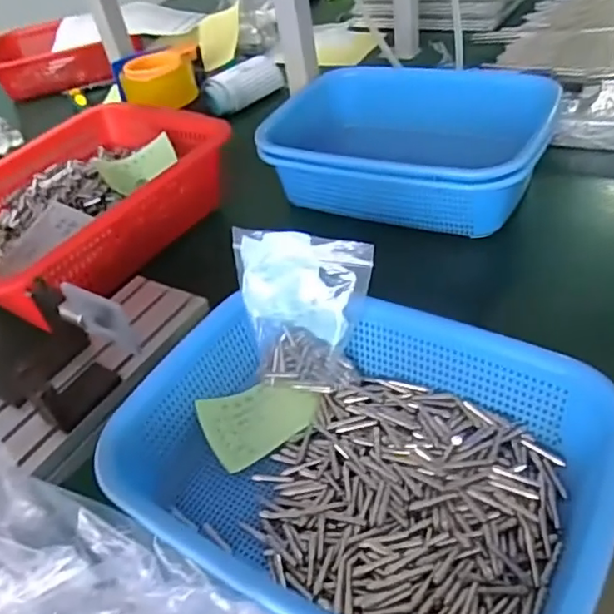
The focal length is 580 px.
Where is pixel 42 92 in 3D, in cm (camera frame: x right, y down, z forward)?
(-46.5, -37.7, 102.9)

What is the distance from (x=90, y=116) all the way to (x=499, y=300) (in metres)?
0.511

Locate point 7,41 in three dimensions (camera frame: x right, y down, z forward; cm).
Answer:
(-55.4, -49.2, 108.3)

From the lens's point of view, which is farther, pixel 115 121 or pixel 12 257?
pixel 115 121

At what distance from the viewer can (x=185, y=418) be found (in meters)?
0.422

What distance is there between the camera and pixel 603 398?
1.074ft

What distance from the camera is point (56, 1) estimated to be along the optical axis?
1.567 m

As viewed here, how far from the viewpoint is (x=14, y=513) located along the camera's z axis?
32.7cm

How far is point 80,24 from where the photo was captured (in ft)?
3.561

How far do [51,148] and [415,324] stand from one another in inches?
19.18

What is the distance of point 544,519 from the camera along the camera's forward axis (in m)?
0.346

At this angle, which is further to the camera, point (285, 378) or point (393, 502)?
point (285, 378)

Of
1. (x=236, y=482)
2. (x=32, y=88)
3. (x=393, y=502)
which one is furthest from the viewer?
(x=32, y=88)

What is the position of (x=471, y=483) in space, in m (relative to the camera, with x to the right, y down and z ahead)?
(0.102, 0.109, 0.362)

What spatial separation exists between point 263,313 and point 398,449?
13.6cm

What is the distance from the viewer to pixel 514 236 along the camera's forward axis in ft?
1.940

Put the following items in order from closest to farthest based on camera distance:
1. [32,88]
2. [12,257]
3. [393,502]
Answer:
[393,502] < [12,257] < [32,88]

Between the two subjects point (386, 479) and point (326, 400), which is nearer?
point (386, 479)

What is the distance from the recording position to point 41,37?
112.7 cm

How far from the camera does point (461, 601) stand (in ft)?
1.031

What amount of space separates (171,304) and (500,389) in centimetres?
28.7

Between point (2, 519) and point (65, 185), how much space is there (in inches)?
15.98

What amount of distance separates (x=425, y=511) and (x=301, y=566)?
0.081m
